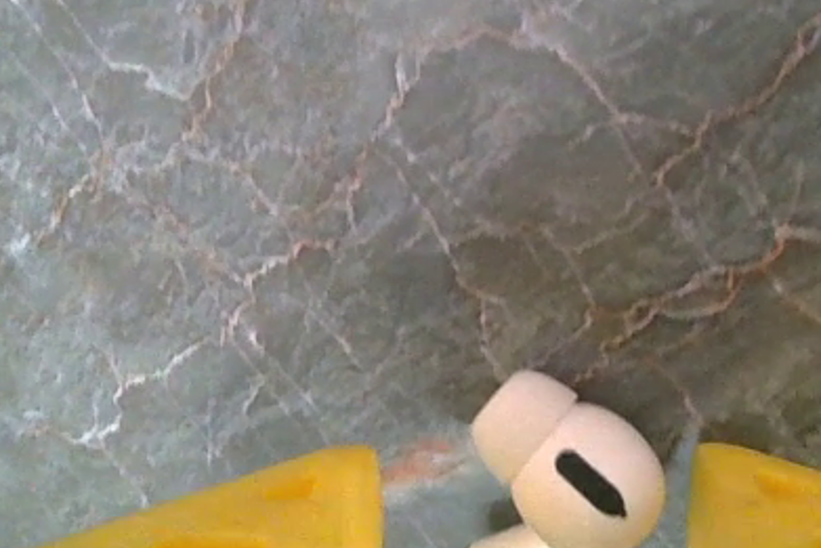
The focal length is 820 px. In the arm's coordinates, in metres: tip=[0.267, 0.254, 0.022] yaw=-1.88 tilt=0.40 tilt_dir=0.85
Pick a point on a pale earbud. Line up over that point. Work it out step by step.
Pale earbud: at (576, 465)
Going straight down, the gripper lands at: (534, 482)
Error right in the image ≈ 0.006 m
Error up in the image ≈ 0.005 m
Image right, in the arm's axes = (cos(yaw), sin(yaw)) = (cos(-1.88), sin(-1.88)) = (-0.304, -0.953)
Image up, in the arm's axes = (-sin(yaw), cos(yaw)) = (0.953, -0.304)
Move = error right × image right + error up × image up = 0.006 × (-0.304, -0.953) + 0.005 × (0.953, -0.304) = (0.003, -0.007) m
Target = tip + move = (0.267, 0.254) + (0.003, -0.007) = (0.270, 0.247) m
Distance to move = √(0.003² + (-0.007)²) = 0.008 m
Already lined up (within 0.02 m)? 0.008 < 0.02, so yes
